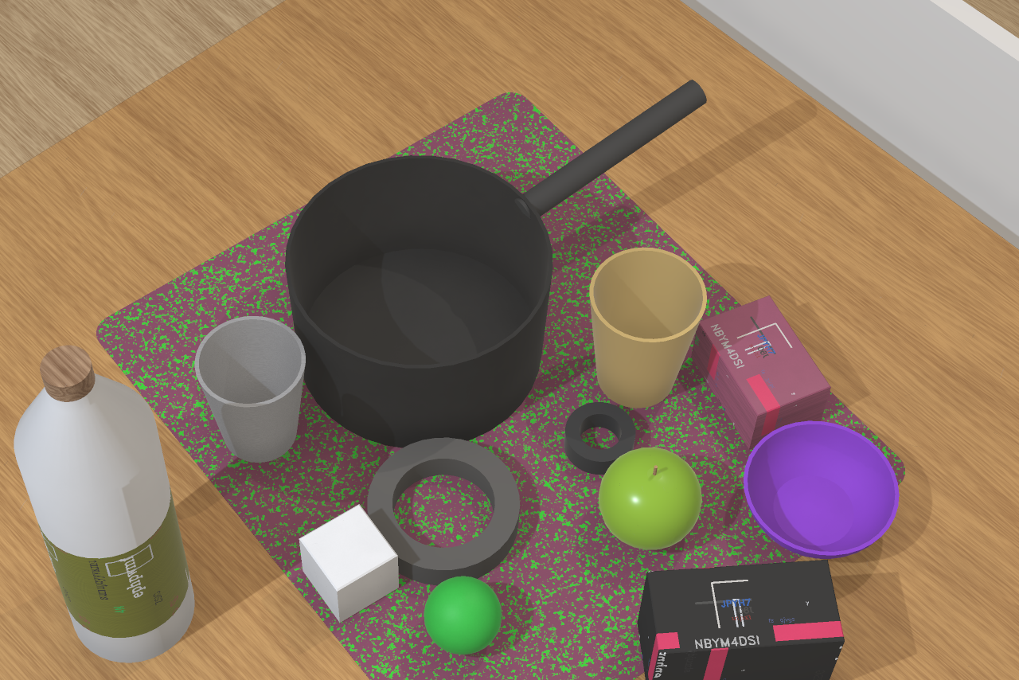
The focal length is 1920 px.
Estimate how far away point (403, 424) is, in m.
1.440
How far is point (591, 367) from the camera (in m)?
1.518
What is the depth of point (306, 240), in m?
1.475
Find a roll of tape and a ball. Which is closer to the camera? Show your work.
Roll of tape: pixel (598, 419), depth: about 147.7 cm
Ball: pixel (462, 615), depth: about 133.2 cm
Depths: 133.2 < 147.7
Closer: ball
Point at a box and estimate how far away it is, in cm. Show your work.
Pixel: (759, 369)
Endpoints: (723, 312), (792, 422)
Apparent span = sqrt((792 - 723)^2 + (422 - 312)^2) = 130 px
True span: about 10.1 cm
Distance = focal length * true span / apparent span = 1920 * 10.1 / 130 = 149.2 cm
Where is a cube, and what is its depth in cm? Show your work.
Pixel: (349, 563)
Endpoints: (326, 523), (373, 602)
Apparent span = sqrt((373 - 326)^2 + (602 - 523)^2) = 92 px
True span: about 6.8 cm
Distance = focal length * true span / apparent span = 1920 * 6.8 / 92 = 141.9 cm
